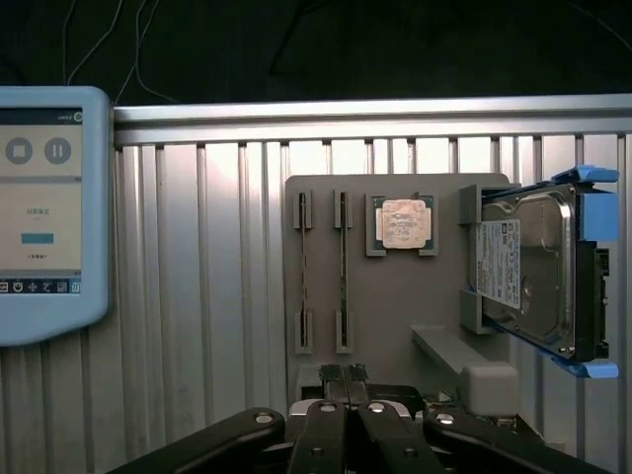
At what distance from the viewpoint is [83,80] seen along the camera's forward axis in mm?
1230

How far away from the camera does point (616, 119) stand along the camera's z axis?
0.363 m

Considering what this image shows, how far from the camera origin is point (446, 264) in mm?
359

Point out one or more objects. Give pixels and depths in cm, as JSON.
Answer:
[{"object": "processor", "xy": [402, 224], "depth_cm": 34.6}, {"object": "tablet-like screen", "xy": [44, 208], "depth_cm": 33.9}, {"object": "hard drive", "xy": [533, 272], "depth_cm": 24.6}, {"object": "grey parts holder", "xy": [390, 307], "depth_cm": 36.0}]

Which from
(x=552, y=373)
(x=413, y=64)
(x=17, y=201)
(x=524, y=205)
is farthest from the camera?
(x=413, y=64)

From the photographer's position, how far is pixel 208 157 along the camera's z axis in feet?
1.214

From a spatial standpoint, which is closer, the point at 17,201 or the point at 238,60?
the point at 17,201

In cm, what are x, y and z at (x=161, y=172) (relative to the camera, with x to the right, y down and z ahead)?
(-14.8, -6.7, 37.4)

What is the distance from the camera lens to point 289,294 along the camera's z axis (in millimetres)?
364

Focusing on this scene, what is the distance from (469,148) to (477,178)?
0.030m

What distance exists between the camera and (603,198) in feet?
0.680

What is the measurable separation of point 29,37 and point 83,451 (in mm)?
1410

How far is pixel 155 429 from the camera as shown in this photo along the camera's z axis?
37.2cm

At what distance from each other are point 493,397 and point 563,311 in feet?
0.208

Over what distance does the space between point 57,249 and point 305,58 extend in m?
1.027

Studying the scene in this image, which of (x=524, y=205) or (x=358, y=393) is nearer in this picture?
(x=358, y=393)

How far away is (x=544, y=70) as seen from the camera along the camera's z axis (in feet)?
3.857

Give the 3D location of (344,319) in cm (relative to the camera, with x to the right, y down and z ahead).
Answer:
(2.6, 6.9, 34.8)
